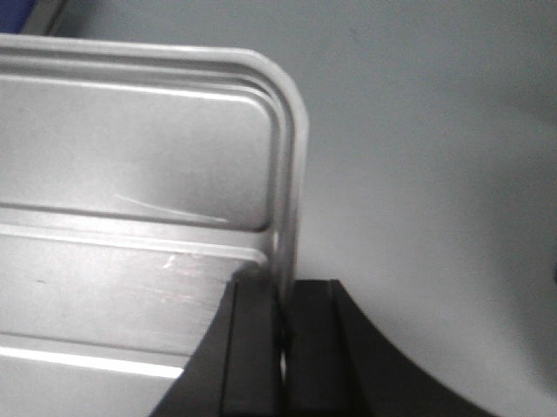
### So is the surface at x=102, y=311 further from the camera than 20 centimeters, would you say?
no

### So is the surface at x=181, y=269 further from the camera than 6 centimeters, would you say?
yes

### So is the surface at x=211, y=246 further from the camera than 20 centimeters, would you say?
no

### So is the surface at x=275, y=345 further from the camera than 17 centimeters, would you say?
no

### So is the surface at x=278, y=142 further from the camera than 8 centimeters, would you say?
yes

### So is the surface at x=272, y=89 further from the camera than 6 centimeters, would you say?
yes

